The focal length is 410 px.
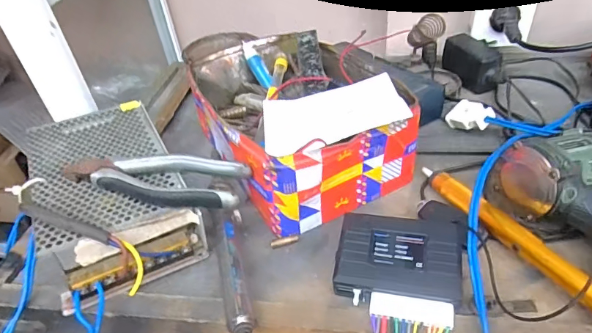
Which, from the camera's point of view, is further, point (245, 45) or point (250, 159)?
point (245, 45)

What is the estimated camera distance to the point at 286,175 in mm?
307

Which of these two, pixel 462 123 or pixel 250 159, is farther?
pixel 462 123

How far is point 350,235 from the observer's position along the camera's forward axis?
0.301m

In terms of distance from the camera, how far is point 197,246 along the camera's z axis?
335 millimetres

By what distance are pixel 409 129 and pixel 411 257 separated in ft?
0.383

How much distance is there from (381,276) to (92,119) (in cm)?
32.3

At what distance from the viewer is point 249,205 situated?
38.4 cm

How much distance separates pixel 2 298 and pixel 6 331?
3.3cm

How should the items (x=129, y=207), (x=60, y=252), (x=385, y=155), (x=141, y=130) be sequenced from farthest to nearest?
(x=141, y=130) > (x=385, y=155) > (x=129, y=207) > (x=60, y=252)

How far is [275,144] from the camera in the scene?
1.131 feet

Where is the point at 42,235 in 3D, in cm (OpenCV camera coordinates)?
(-17.9, 4.9, 28.9)

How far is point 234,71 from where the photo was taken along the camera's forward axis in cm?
49.2

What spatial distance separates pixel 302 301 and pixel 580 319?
0.601ft

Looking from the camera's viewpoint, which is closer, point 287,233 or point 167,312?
point 167,312

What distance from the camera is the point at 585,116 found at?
0.441m

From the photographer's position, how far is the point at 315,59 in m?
0.436

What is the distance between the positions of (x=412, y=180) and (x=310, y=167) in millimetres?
131

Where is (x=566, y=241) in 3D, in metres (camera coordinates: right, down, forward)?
(0.210, 0.058, 0.316)

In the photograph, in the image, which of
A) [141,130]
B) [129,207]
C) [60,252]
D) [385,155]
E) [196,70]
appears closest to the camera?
[60,252]

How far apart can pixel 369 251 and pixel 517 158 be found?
0.142 meters

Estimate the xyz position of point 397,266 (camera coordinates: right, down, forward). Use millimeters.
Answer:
(70, 69, 282)

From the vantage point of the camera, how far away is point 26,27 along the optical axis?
1.398ft
